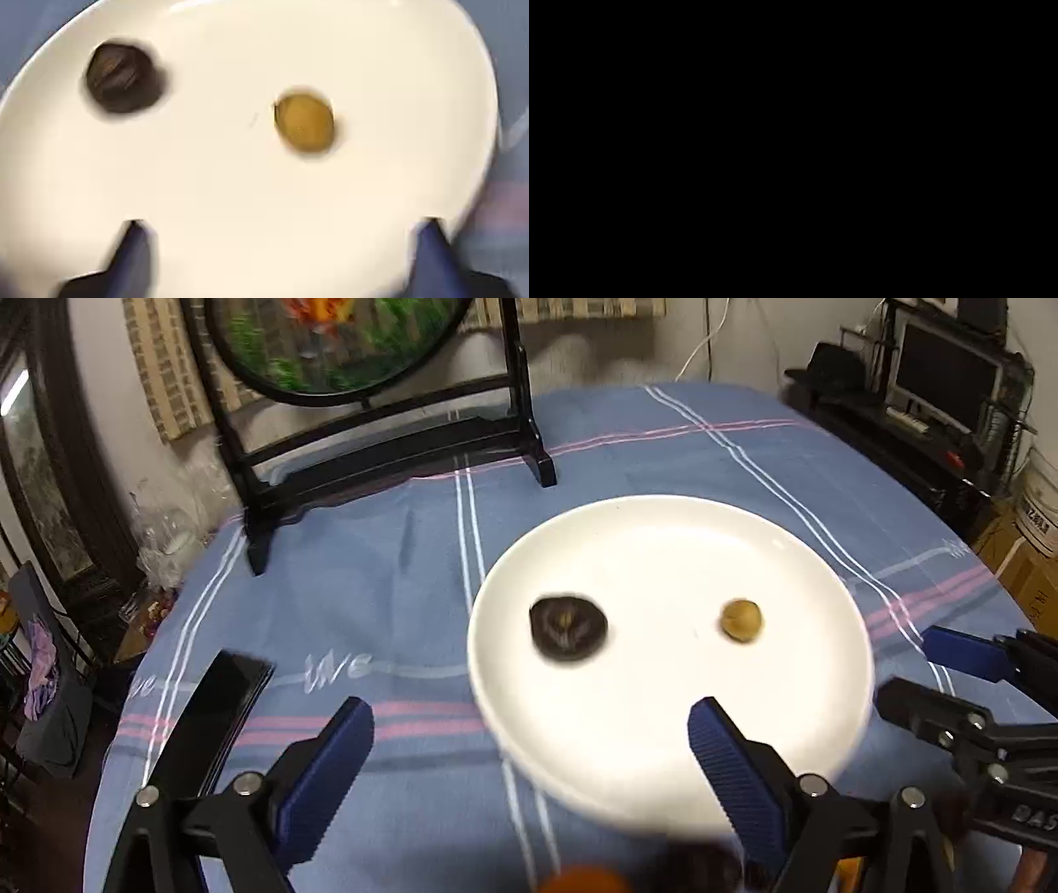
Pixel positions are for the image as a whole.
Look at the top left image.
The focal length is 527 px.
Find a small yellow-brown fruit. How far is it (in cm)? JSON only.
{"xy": [304, 122], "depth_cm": 23.0}
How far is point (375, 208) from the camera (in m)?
0.210
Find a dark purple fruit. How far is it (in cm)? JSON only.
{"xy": [121, 75], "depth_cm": 27.1}
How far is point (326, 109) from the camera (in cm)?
23.5
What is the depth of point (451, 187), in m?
0.189
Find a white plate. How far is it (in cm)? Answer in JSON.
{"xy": [380, 1], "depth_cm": 28.5}
